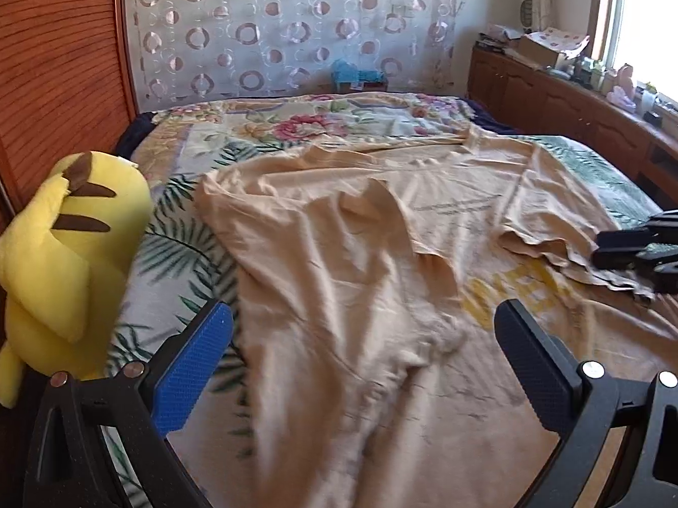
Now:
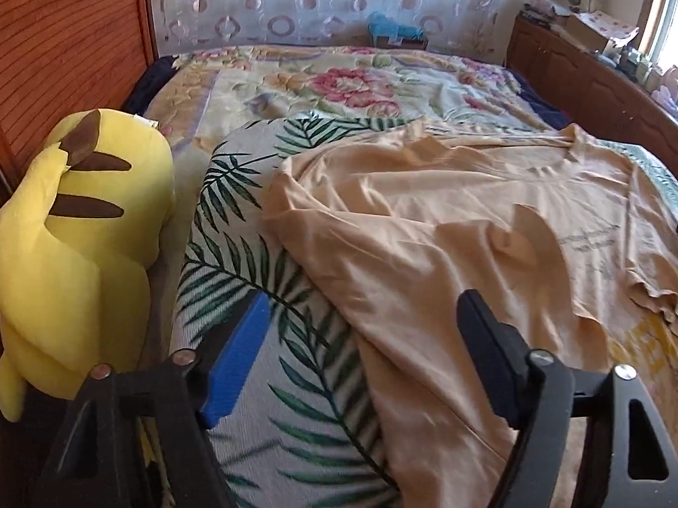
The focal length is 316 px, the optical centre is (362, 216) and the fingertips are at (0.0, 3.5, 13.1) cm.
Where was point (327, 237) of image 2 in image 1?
[225, 208]
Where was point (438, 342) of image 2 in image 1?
[285, 263]
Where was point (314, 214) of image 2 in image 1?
[219, 195]
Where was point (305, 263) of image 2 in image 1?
[213, 225]
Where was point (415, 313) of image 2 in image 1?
[274, 249]
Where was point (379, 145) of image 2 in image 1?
[278, 157]
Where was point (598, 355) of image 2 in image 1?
[447, 287]
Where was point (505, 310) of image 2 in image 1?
[342, 245]
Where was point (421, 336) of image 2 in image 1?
[274, 261]
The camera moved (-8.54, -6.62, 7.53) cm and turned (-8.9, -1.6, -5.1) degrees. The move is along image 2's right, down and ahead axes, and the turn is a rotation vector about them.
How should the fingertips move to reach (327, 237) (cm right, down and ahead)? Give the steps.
Same point in image 1: (225, 208)
Lens distortion: too large to triangulate
Depth ≈ 17.0 cm
Right of the camera = (x - centre x) * depth / focal length = (327 - 362) * 17.0 / 316 = -1.9 cm
Down from the camera = (y - centre y) * depth / focal length = (237 - 216) * 17.0 / 316 = 1.1 cm
From the fingertips = (right, down, depth) - fingertips = (-1.9, 1.1, 17.0) - (0.0, 3.5, 13.1) = (-1.9, -2.4, 3.9) cm
Would the fingertips close on that exact spot? no
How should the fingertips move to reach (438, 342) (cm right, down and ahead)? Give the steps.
Same point in image 1: (285, 263)
Lens distortion: small
With the camera's turn undone = (285, 263) rotated by (8.9, 1.6, 5.1) degrees = (293, 207)
Parallax in x = 293 - 438 = -145 px
Pixels from centre = 293 - 362 = -69 px
Depth = (focal length * move right - pixels from centre * move ahead) / parallax = (316 * (-8.54) - (-69) * 7.53) / (-145) = (-2698.64 - (-519.57)) / (-145) = -2179.07 / (-145) = 15.0 cm
Right of the camera ≈ 4.0 cm
Down from the camera ≈ 6.5 cm
From the fingertips = (right, down, depth) - fingertips = (4.0, 6.5, 15.0) - (0.0, 3.5, 13.1) = (4.0, 3.0, 1.9) cm
Would the fingertips close on that exact spot? no
